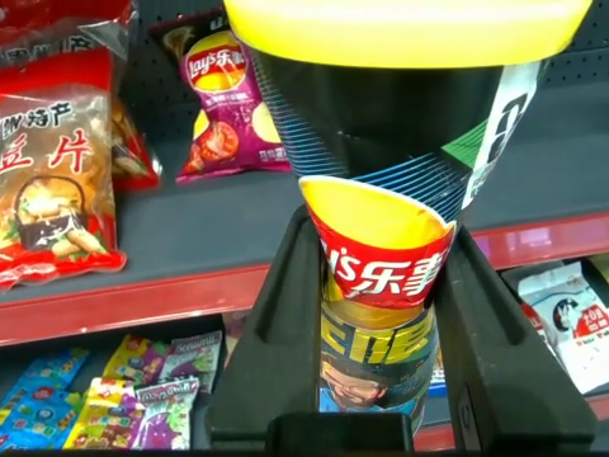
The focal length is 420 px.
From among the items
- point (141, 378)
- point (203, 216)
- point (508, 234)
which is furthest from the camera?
point (141, 378)

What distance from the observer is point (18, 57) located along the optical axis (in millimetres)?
532

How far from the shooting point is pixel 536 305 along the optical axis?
28.45 inches

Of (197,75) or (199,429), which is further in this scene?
(199,429)

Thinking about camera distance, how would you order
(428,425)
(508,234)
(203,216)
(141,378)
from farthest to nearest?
(141,378)
(428,425)
(203,216)
(508,234)

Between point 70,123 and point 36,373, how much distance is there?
0.597 meters

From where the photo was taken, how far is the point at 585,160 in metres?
0.445

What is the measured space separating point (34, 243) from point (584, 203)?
1.747 ft

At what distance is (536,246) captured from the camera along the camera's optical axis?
0.379 metres

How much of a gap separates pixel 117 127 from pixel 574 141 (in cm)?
55.9

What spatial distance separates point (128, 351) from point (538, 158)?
79.1 cm

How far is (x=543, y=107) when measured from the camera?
0.563 meters

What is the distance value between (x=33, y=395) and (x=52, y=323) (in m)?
0.516

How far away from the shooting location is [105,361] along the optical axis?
842 mm

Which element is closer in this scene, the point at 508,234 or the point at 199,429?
the point at 508,234

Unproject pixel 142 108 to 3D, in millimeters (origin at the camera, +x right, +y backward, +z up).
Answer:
(-226, -609, 169)

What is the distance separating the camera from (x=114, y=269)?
1.345 feet

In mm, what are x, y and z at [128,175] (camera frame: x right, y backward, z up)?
(-216, -535, 65)

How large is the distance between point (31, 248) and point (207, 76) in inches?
10.01

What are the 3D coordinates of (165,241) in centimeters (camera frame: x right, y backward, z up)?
(-14.1, -44.0, -1.4)

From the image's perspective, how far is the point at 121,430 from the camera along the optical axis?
71.1 cm

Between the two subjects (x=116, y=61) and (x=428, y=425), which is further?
(x=428, y=425)

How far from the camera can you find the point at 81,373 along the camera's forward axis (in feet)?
2.714
